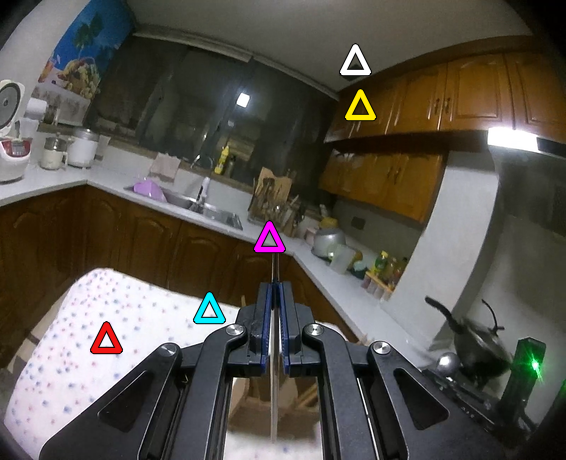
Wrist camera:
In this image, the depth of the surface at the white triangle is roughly 116.4 cm.
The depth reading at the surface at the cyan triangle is 55.0 cm.
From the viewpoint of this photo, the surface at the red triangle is 29.7 cm away.
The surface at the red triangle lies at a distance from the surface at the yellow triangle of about 192.8 cm.
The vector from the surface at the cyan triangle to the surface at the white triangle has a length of 179.7 cm.
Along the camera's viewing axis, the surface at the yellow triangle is 140.3 cm out.
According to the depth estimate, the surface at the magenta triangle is 148.9 cm from the camera.
